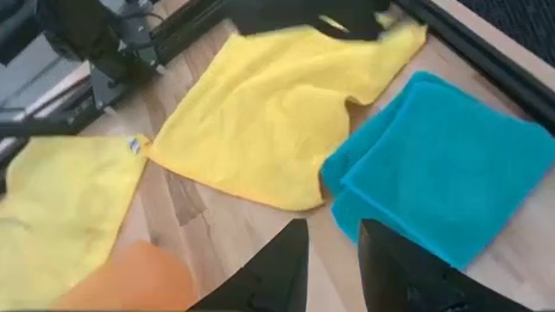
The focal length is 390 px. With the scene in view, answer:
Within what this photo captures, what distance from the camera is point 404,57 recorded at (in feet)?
1.370

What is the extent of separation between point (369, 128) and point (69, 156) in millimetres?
487

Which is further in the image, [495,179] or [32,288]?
[32,288]

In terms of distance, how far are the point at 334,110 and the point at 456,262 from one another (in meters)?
0.206

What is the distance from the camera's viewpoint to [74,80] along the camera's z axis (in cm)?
72.1

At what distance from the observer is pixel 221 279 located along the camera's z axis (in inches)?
15.75

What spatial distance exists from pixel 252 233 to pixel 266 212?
2.6 centimetres

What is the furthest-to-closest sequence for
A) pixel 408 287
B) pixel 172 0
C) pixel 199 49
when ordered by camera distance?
1. pixel 172 0
2. pixel 199 49
3. pixel 408 287

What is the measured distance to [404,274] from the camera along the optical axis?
0.240 feet

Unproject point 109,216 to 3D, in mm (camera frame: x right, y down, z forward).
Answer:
(-222, 81, 522)

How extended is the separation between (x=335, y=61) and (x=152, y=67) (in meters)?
0.302

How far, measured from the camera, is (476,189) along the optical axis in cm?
30.5

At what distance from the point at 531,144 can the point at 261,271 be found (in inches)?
12.06

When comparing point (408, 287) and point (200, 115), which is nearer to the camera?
point (408, 287)

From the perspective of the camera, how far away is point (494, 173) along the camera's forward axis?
0.303 meters

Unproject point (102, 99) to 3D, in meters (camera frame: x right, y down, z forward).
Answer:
(-0.274, -0.088, 0.622)

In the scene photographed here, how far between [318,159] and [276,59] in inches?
7.02

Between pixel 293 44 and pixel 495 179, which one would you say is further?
pixel 293 44

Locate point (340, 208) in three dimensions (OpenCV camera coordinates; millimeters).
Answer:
(59, 49, 356)

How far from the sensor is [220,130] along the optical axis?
1.616 ft

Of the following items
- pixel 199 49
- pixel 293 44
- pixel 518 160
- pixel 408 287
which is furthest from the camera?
pixel 199 49

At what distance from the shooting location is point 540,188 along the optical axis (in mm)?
300

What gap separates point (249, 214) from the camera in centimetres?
42.1
